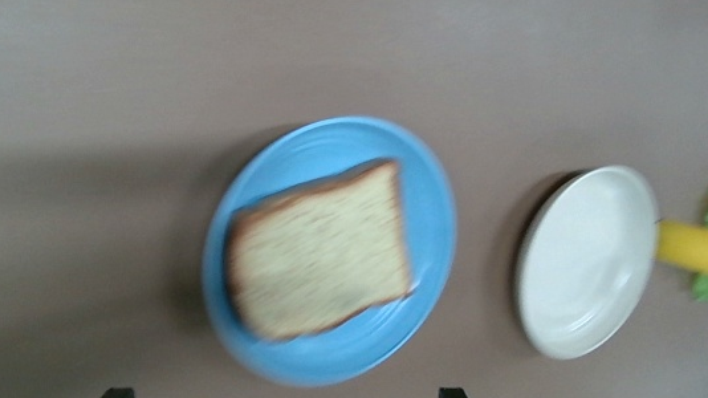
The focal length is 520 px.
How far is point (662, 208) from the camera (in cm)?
59.4
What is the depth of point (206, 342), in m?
0.363
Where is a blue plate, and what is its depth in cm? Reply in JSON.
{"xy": [324, 149], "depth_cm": 36.7}
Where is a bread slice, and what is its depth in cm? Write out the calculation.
Position in the image: (314, 255)
Edge pixels: (228, 287), (404, 226)
Size in pixels = √((404 - 228)² + (287 - 226)²) = 186 px
True size ≈ 13.8 cm
Depth = focal length · true size / size in pixels = 520 · 13.8 / 186 = 38.6 cm
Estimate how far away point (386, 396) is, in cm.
45.4
